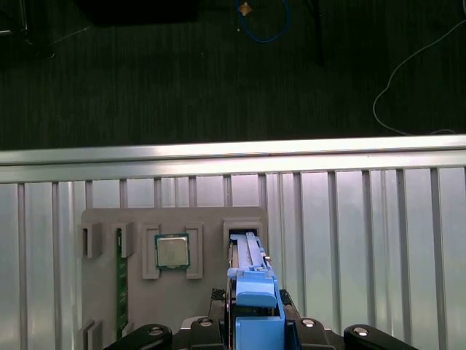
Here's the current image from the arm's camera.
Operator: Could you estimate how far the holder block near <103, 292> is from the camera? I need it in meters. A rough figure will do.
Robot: about 0.32 m
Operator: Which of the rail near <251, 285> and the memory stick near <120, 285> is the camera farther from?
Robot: the memory stick
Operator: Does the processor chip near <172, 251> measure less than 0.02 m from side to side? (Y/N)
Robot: N
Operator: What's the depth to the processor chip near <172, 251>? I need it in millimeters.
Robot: about 307 mm
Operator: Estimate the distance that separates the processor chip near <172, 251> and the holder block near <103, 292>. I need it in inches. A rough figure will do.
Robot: about 4 in
